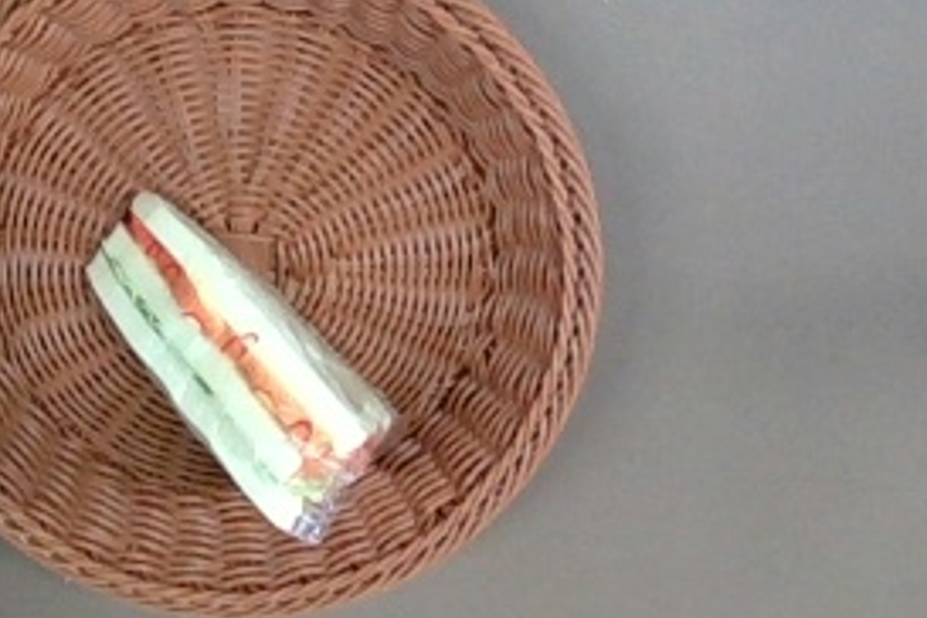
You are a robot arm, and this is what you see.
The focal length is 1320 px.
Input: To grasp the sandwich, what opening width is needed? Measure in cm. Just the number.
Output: 5.6
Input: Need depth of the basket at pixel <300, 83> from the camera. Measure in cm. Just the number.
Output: 54.8
